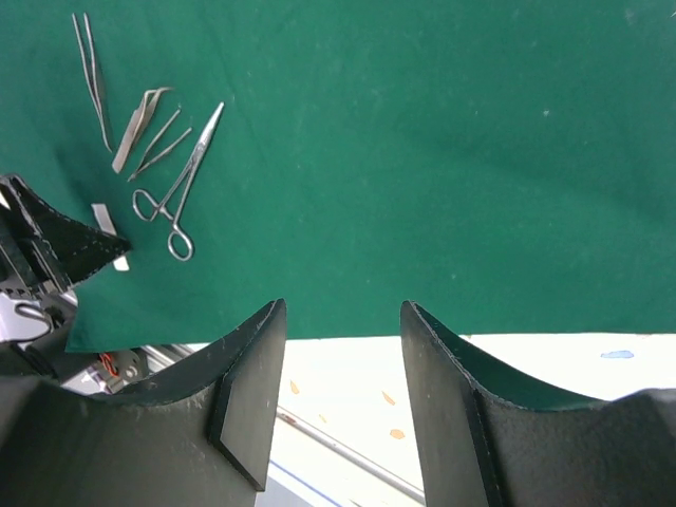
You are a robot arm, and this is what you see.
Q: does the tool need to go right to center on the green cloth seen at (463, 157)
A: Yes
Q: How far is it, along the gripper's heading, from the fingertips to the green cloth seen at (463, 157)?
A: 10.0 cm
